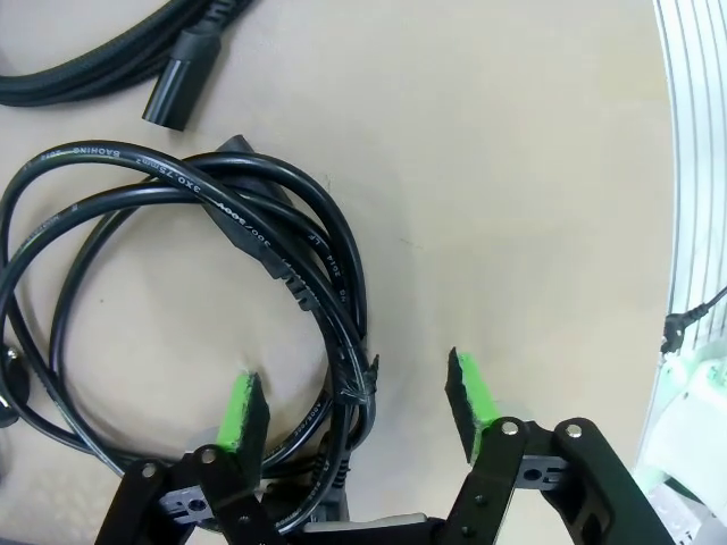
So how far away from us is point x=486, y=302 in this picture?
approx. 15.7 centimeters
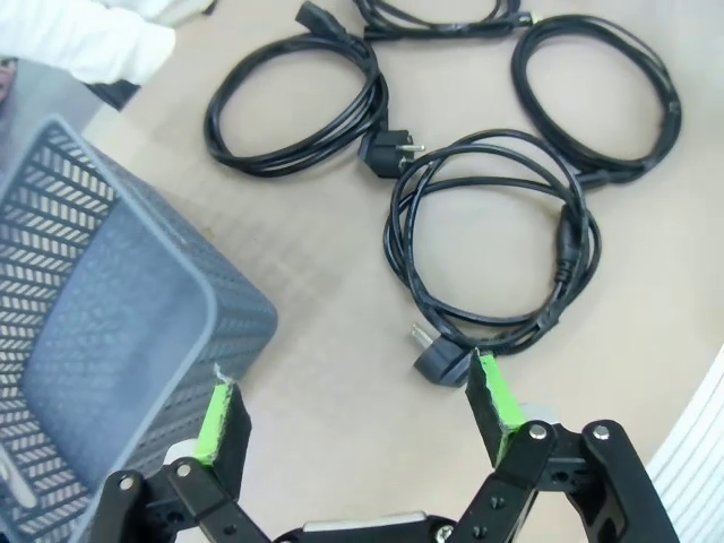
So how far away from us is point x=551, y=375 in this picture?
approx. 28.1 centimeters
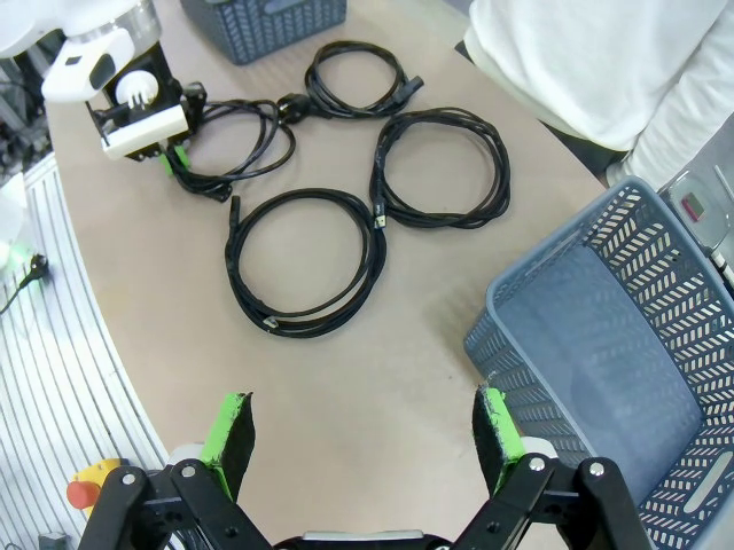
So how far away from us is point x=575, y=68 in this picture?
approx. 44.0 centimeters
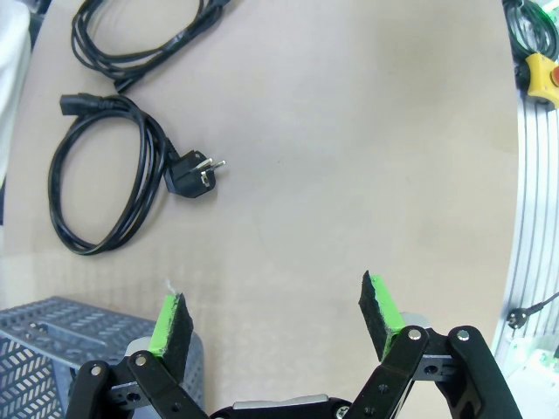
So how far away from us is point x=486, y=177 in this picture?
approx. 27.1 centimeters
